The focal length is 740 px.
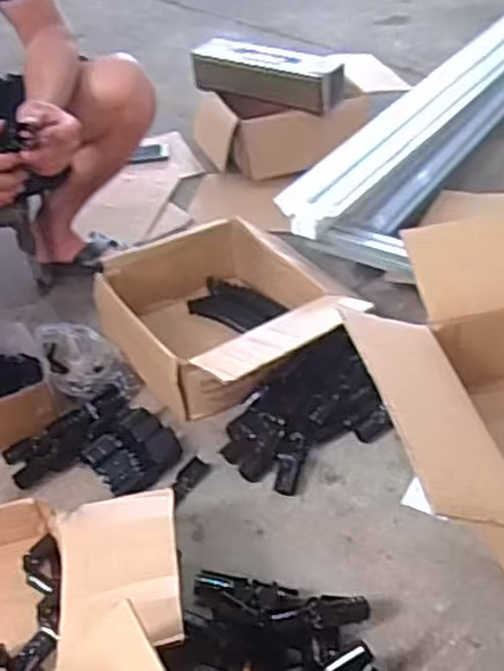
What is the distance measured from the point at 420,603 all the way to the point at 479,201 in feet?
2.647

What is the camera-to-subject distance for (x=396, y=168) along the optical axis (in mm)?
1440

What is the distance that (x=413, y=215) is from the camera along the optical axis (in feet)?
4.944

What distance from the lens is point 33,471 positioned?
1122 mm

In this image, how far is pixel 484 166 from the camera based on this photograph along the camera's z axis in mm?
1830

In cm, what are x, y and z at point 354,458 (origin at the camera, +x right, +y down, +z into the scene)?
(15.4, 18.7, 111.0)

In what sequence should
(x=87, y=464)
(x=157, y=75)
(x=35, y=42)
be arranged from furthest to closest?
1. (x=157, y=75)
2. (x=35, y=42)
3. (x=87, y=464)

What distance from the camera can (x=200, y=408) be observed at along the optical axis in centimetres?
118.0

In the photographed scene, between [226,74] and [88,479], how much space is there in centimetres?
106.4

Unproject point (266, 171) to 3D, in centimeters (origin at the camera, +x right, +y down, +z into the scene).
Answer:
(3.3, -37.4, 176.7)

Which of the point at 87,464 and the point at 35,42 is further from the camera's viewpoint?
the point at 35,42

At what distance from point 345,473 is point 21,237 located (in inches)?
30.22

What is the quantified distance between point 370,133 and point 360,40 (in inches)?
39.64

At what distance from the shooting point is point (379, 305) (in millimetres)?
1368

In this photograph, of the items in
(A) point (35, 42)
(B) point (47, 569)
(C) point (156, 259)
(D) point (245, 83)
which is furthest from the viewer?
(D) point (245, 83)

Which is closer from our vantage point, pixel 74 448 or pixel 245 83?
pixel 74 448

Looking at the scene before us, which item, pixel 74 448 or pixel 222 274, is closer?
pixel 74 448

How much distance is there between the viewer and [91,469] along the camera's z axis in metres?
1.114

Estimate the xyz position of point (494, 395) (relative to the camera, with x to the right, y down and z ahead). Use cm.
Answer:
(31.5, 7.9, 97.5)

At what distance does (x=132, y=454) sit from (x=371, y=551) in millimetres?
386

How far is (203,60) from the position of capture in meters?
1.805

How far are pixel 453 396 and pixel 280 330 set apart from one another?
371 mm

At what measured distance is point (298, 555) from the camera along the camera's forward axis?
98.6cm
